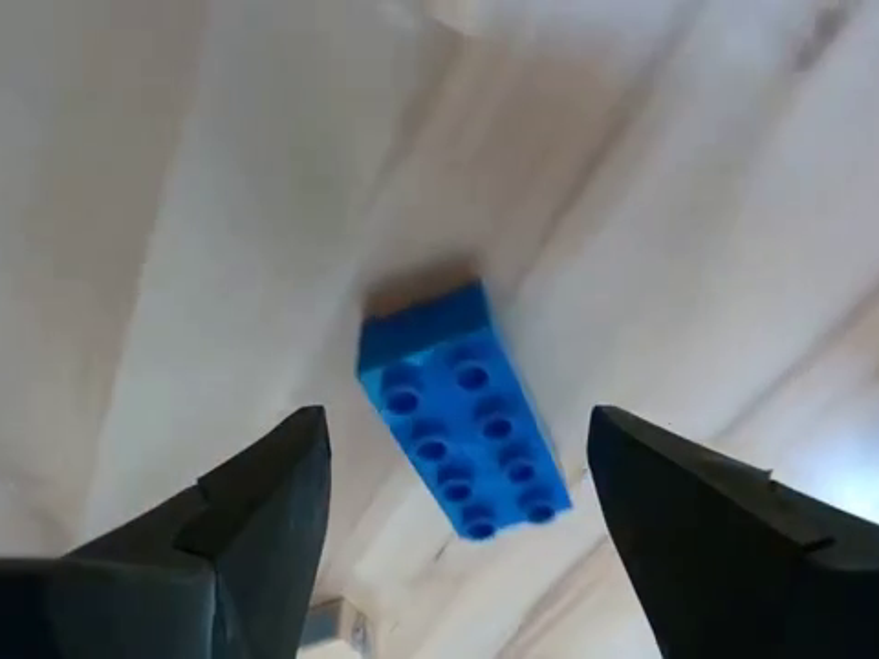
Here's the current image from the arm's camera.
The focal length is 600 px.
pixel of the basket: Not in this picture.
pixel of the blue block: 462,434
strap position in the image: No strap in this image.
